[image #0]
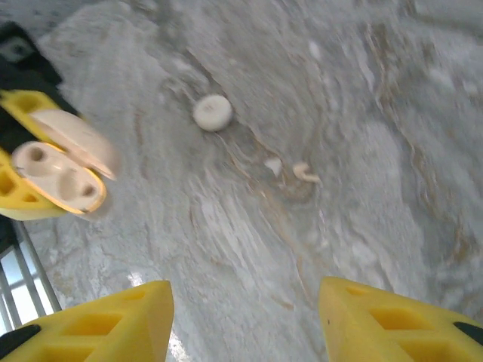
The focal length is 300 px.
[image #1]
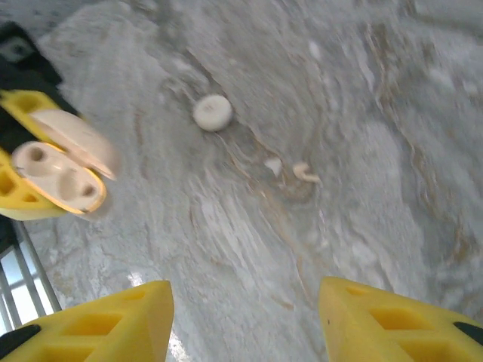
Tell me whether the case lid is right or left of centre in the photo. left
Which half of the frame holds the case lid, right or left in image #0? left
